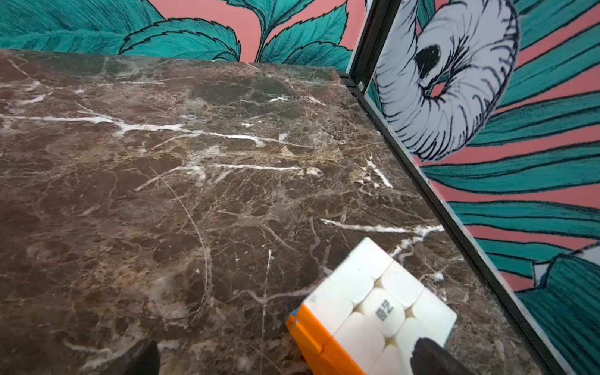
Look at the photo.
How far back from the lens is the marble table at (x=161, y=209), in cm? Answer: 19.0 cm
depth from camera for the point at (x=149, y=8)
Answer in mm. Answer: 337 mm
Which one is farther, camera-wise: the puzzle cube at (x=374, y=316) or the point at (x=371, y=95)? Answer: the point at (x=371, y=95)
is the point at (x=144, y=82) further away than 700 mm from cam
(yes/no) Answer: no
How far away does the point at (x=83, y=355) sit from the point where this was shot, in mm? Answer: 122 mm
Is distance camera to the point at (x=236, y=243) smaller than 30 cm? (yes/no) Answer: yes
